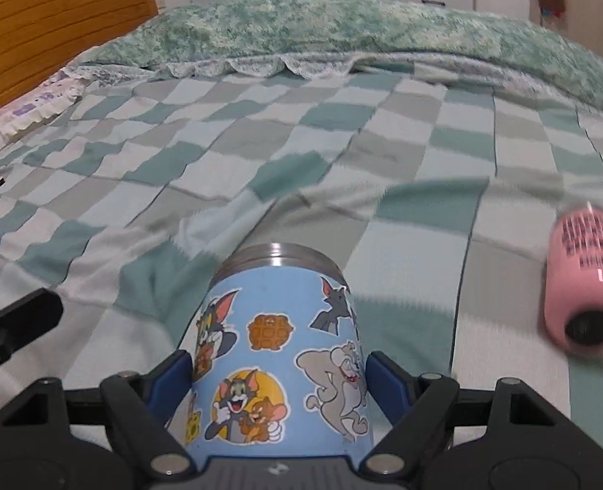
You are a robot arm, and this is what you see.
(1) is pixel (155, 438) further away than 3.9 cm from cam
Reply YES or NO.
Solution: YES.
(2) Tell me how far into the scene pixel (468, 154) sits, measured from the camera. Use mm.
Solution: 464 mm.
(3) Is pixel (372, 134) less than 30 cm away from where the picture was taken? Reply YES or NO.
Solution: NO.
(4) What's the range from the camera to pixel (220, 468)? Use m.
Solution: 0.053 m.
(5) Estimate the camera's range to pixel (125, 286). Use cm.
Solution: 28.0 cm.
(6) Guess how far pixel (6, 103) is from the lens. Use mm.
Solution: 1000 mm.
